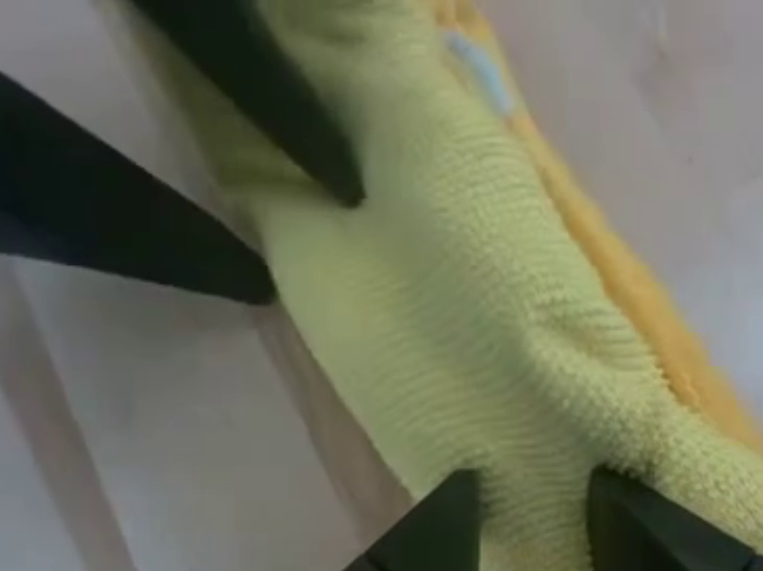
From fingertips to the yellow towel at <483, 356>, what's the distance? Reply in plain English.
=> Distance is 2.3 centimeters.
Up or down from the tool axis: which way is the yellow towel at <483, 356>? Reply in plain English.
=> Move up.
